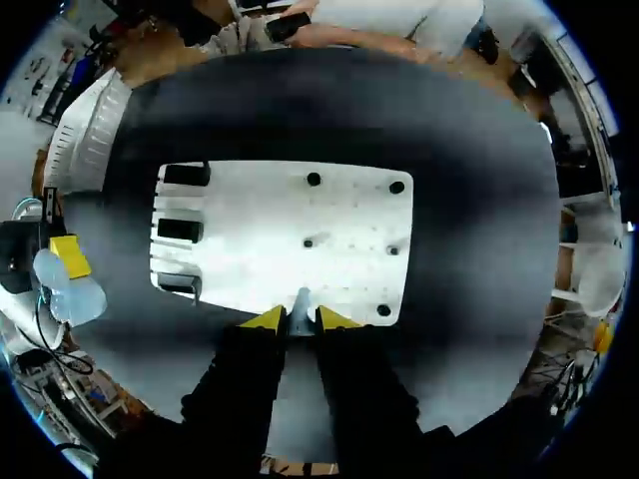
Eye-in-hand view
Question: What is the depth value of the board near (280, 229)? Use a full sentence.
Answer: The board near (280, 229) has a depth from the camera of 0.202m.

Question: In the actual world, pixel (365, 88) is how far from the board near (280, 229)? Use a full sentence.
Answer: The distance from pixel (365, 88) to the board near (280, 229) is 0.193m.

Question: distance camera pixel (458, 145)
Use a full sentence.
Answer: Relative to the camera, pixel (458, 145) sits at a depth of 0.192m.

Question: Check: pixel (365, 88) nearer than 0.42m to camera? Write 1 for yes and 0 for no.
Answer: 1

Question: Depth reading at pixel (331, 299)? Use a full sentence.
Answer: In camera coordinates, pixel (331, 299) has a depth of 0.198m.

Question: Roughly how far is pixel (410, 75) from pixel (214, 81) in the actual scene? Use a full sentence.
Answer: As the crow flies, pixel (410, 75) to pixel (214, 81) is 0.269m.

